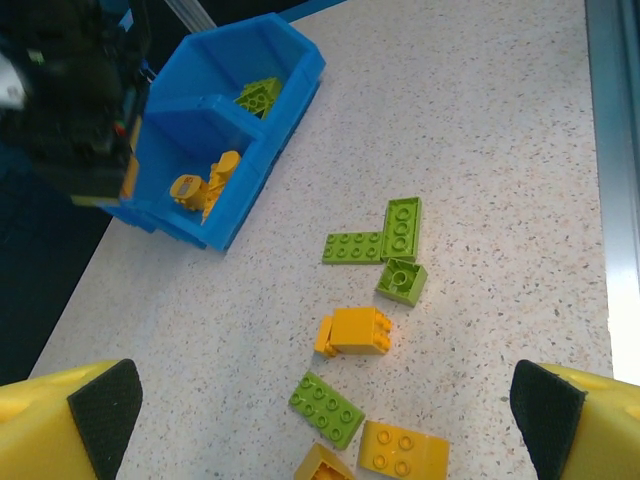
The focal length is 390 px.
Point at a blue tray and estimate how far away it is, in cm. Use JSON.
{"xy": [194, 122], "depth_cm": 51.2}
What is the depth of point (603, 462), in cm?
6.4
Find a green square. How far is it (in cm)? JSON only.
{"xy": [325, 409], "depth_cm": 32.0}
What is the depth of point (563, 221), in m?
0.310
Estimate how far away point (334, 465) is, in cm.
28.3
